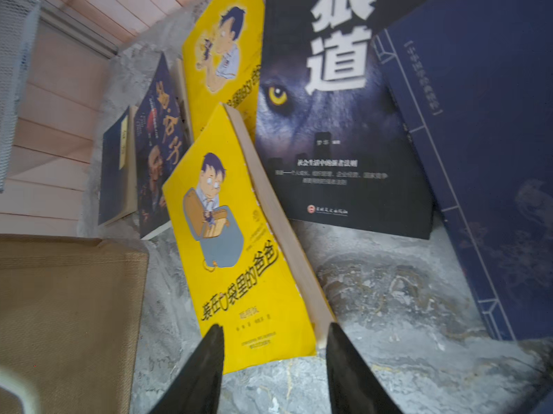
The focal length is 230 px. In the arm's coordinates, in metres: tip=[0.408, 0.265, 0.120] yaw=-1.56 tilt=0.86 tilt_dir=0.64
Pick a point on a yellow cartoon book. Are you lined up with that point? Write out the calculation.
Yellow cartoon book: pixel (223, 42)
Spot straight below the gripper: (356, 298)
Gap right in the image ≈ -0.136 m
Gap up in the image ≈ 0.269 m
Image right, in the arm's axes = (cos(yaw), sin(yaw)) = (cos(-1.56), sin(-1.56)) = (0.011, -1.000)
Image up, in the arm's axes = (-sin(yaw), cos(yaw)) = (1.000, 0.011)
Move = gap right · image right + gap up · image up = -0.136 · (0.011, -1.000) + 0.269 · (1.000, 0.011) = (0.268, 0.139) m
Target = tip + move = (0.408, 0.265) + (0.268, 0.139) = (0.676, 0.404) m
Distance to move = √(0.268² + 0.139²) = 0.302 m
Lined up (within 0.02 m)? 0.302 ≥ 0.02, so no
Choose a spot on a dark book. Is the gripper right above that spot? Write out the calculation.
Dark book: pixel (161, 143)
Spot straight below the gripper: (356, 298)
Gap right in the image ≈ -0.265 m
Gap up in the image ≈ 0.180 m
Image right, in the arm's axes = (cos(yaw), sin(yaw)) = (cos(-1.56), sin(-1.56)) = (0.011, -1.000)
Image up, in the arm's axes = (-sin(yaw), cos(yaw)) = (1.000, 0.011)
Move = gap right · image right + gap up · image up = -0.265 · (0.011, -1.000) + 0.180 · (1.000, 0.011) = (0.177, 0.267) m
Target = tip + move = (0.408, 0.265) + (0.177, 0.267) = (0.585, 0.532) m
Distance to move = √(0.177² + 0.267²) = 0.320 m
Lined up (within 0.02 m)? 0.320 ≥ 0.02, so no
